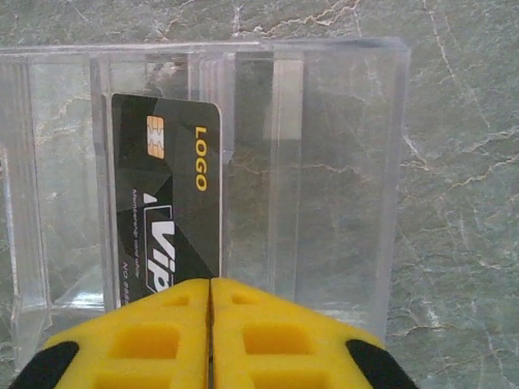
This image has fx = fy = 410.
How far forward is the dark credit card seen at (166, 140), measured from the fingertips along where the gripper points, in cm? 2.4 cm
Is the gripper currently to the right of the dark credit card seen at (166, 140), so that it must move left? yes
